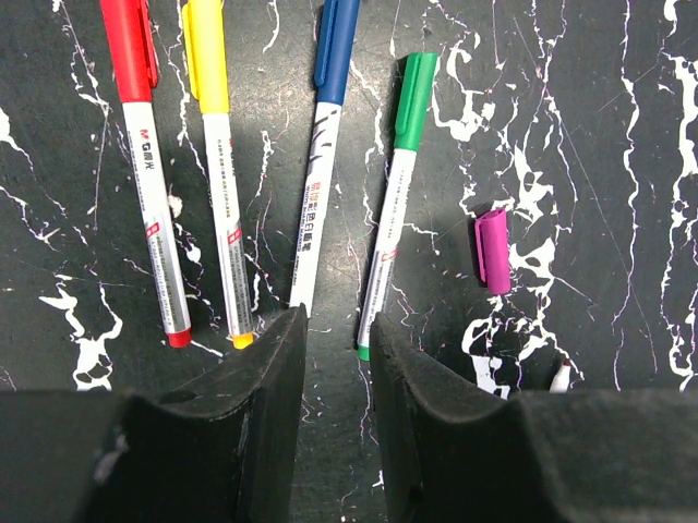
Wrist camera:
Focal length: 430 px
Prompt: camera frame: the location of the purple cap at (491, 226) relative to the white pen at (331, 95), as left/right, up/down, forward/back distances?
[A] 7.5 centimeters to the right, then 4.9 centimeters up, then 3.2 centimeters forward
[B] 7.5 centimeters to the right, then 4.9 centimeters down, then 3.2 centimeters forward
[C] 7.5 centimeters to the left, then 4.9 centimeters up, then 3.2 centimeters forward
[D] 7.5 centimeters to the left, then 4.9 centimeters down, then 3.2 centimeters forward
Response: [B]

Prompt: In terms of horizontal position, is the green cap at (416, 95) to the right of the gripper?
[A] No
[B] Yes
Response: [B]

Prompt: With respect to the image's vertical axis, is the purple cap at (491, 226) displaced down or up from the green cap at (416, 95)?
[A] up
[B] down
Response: [B]

